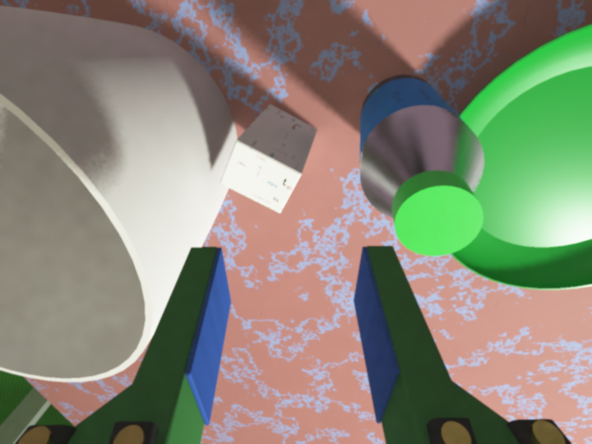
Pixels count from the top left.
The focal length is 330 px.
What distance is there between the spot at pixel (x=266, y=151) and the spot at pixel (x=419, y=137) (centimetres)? 8.5
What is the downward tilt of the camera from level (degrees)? 56
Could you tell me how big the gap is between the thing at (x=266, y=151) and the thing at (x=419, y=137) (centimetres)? 3.2
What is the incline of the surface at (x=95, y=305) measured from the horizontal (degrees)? 86
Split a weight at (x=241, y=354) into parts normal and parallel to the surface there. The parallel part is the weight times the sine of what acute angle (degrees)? 0
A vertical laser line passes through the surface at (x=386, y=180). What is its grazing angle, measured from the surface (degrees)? 27
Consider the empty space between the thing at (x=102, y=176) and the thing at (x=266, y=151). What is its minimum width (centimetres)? 0.6
